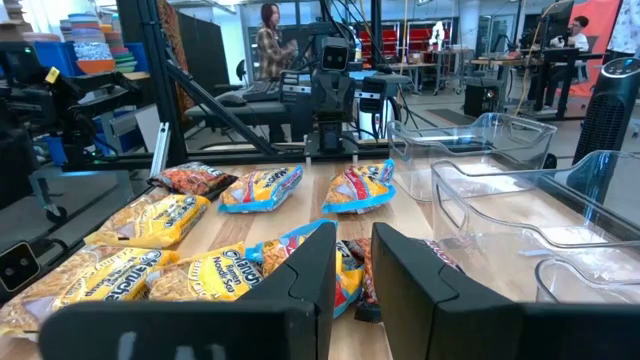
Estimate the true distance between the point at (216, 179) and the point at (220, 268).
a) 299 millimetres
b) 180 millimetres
a
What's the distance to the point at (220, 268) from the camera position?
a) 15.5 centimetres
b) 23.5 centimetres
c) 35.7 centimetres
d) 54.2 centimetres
c
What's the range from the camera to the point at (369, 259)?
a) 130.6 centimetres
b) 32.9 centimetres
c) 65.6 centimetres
b
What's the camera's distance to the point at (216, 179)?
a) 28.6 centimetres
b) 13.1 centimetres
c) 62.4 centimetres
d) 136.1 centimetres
c
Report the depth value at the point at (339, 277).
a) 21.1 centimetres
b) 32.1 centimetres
b
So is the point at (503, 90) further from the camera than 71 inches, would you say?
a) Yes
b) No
a
